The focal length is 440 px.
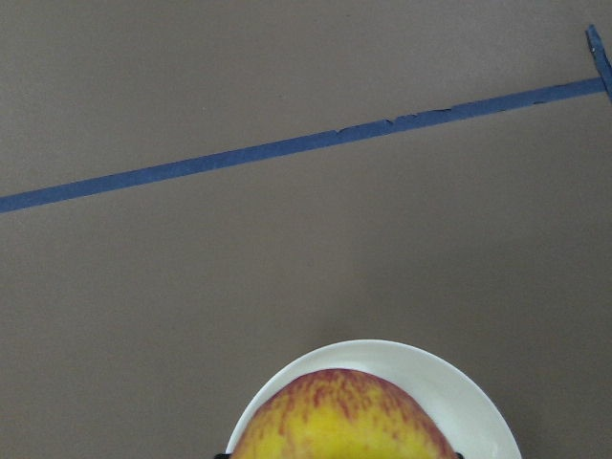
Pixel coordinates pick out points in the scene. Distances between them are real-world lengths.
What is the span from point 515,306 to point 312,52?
0.634 ft

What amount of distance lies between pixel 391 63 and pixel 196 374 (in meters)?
0.216

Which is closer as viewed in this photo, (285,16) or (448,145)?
(448,145)

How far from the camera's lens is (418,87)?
10.71 inches

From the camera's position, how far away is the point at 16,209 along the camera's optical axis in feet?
0.862

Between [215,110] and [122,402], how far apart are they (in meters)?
0.174

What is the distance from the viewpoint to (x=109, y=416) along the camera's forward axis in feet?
0.761

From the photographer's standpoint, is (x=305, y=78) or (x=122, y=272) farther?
(x=305, y=78)

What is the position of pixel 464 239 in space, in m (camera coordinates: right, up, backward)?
(0.088, -0.005, -0.247)

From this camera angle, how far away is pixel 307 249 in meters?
0.249

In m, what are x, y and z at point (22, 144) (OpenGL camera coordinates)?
(-0.175, 0.054, -0.273)

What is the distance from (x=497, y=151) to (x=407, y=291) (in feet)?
0.325

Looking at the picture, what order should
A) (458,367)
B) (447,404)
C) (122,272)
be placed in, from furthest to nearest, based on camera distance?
(122,272) → (458,367) → (447,404)

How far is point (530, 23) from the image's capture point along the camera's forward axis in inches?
11.04

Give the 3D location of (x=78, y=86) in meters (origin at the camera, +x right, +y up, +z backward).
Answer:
(-0.145, 0.092, -0.282)

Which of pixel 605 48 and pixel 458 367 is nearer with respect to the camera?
pixel 458 367

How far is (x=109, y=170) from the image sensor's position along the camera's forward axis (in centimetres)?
26.6

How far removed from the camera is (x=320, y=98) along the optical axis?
273mm

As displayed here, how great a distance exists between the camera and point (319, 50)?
0.281 metres

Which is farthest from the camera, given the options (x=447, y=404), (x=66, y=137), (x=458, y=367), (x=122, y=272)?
(x=66, y=137)

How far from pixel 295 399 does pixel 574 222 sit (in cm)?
18.7

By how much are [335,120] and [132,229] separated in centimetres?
13.5

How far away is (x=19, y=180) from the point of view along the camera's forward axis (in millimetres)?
267
